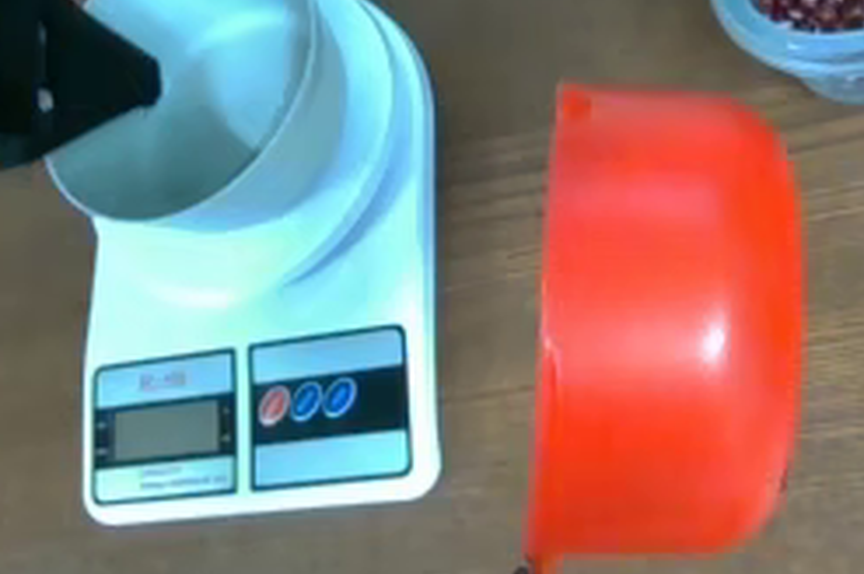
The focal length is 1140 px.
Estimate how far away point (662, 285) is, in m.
0.095
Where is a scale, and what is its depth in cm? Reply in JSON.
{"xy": [250, 194], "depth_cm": 39.9}
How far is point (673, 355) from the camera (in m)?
0.094
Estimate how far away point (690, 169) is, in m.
0.100
